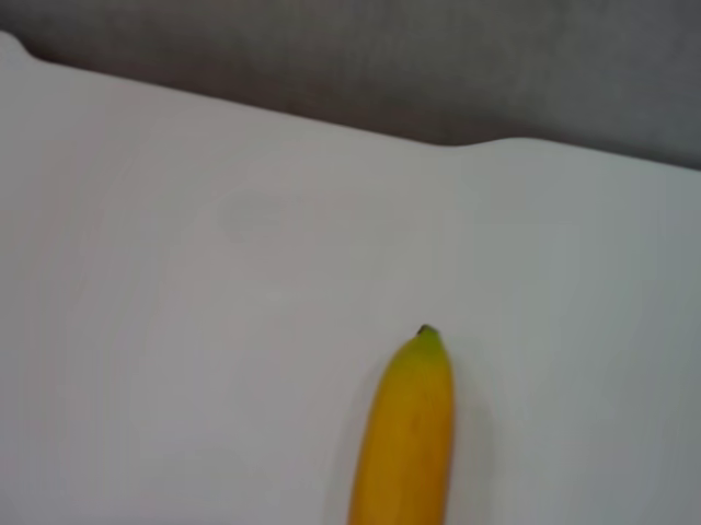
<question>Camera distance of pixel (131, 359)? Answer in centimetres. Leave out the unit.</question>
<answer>33.6</answer>
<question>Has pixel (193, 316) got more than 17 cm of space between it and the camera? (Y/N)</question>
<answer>Y.</answer>
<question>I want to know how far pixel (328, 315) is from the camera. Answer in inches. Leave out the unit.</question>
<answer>13.7</answer>
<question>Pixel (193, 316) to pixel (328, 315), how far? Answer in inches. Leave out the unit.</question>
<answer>2.8</answer>
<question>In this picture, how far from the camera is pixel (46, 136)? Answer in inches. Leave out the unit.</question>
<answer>17.6</answer>
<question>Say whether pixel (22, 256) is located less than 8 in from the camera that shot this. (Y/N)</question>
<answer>N.</answer>
